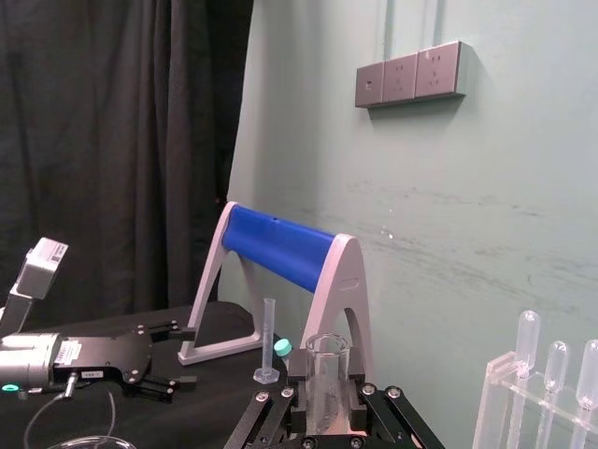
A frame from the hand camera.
The tube at (326, 374) is how far from the camera? Roughly is fine.
Roughly 148 millimeters.

Tell me how far into the scene the point at (535, 145) sits, measured from the camera. Roughly is fine.
579 millimeters.

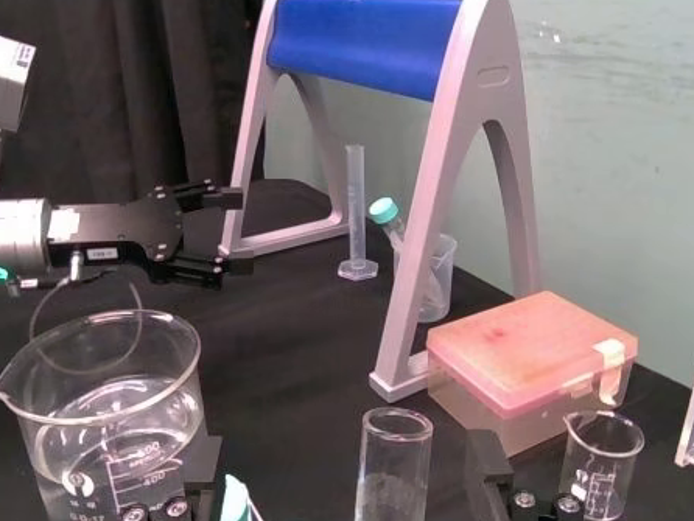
The point at (114, 492) is how far from the camera? Roughly is fine.
Roughly 276 millimeters.

Tell me how far into the scene the point at (161, 496) sits, measured from the camera. Roughly is fine.
293 millimeters.

